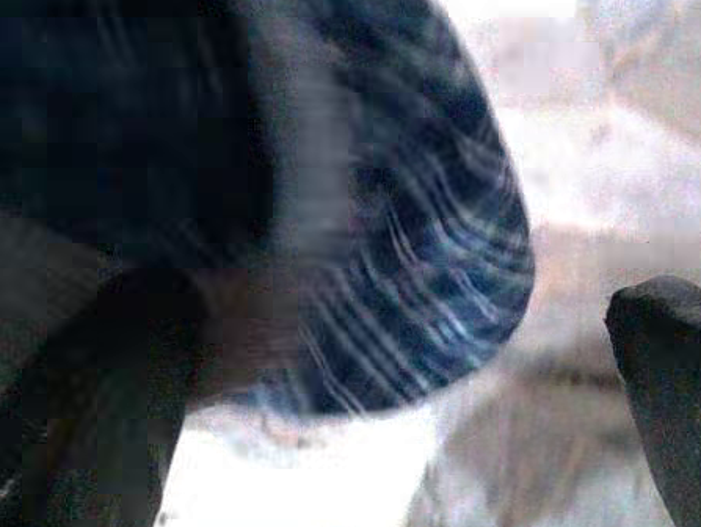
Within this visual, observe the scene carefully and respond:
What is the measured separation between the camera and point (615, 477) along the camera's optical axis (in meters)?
0.580

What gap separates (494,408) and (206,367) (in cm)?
59.1

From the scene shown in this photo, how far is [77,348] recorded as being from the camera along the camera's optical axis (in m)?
0.075

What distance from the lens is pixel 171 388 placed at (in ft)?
0.295

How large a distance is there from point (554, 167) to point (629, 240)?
0.409ft

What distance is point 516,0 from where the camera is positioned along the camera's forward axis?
32.10 inches

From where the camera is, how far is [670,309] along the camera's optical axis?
8.1 centimetres

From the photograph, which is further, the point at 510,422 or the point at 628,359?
the point at 510,422

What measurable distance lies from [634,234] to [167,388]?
64.6 cm

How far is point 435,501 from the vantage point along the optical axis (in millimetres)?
654

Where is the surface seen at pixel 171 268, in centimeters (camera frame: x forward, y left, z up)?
(10.6, 2.9, -0.1)

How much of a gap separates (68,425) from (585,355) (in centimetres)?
62.9

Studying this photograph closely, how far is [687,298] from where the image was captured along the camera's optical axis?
0.083 meters

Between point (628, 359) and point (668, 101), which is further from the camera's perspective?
point (668, 101)

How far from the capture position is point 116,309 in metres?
0.084

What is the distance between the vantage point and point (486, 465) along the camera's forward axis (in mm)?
641

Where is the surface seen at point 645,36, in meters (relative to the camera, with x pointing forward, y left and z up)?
(0.712, -0.340, 0.261)

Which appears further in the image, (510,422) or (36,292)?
(510,422)

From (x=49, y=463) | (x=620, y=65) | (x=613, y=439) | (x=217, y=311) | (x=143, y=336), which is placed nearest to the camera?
(x=49, y=463)

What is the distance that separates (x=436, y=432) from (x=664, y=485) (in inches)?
24.22

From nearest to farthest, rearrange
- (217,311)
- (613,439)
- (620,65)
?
(217,311) < (613,439) < (620,65)

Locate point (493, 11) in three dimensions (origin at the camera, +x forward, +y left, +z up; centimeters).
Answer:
(82.8, -18.8, 33.0)
